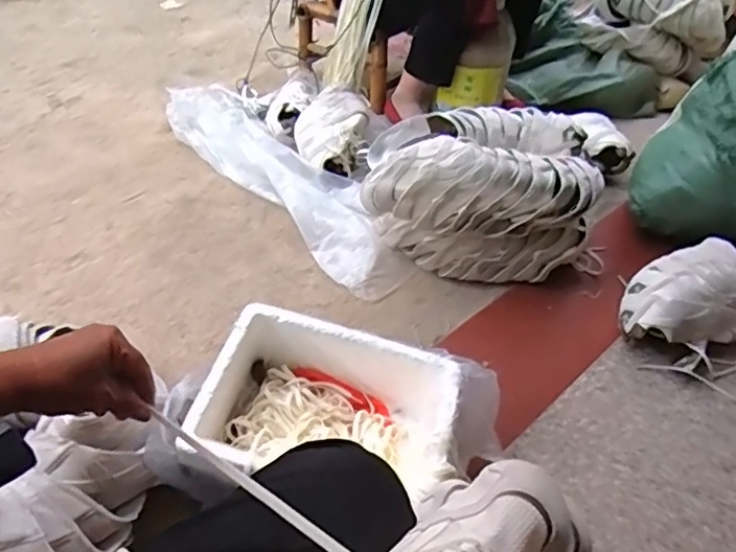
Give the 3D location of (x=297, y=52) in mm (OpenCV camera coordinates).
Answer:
(-209, -660, 1788)

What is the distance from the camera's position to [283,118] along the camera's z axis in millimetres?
1510

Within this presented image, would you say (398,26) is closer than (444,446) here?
No

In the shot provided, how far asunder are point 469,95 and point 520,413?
859 millimetres

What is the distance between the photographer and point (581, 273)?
1.264m

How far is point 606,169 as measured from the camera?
1478 millimetres

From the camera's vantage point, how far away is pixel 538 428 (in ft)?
3.350

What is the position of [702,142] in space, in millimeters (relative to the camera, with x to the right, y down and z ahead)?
(677, -270, 1224)

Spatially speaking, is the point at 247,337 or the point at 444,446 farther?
the point at 247,337

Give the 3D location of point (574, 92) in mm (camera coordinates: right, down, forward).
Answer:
(603, -535, 1764)

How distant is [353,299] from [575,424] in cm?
46.4

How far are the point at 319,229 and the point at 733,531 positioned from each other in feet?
2.964

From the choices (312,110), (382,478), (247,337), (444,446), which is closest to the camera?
(382,478)

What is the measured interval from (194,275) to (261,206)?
254 millimetres

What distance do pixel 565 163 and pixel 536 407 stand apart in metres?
0.458

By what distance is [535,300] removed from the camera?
1211 mm

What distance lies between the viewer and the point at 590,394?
1086 millimetres

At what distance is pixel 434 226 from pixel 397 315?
0.600 ft

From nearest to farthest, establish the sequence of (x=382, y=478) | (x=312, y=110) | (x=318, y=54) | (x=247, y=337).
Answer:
(x=382, y=478) < (x=247, y=337) < (x=312, y=110) < (x=318, y=54)

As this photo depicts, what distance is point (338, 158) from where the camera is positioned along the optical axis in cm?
139.5

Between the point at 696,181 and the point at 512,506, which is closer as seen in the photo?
the point at 512,506

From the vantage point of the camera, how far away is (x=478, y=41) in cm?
144.3

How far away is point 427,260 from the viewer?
1218 millimetres
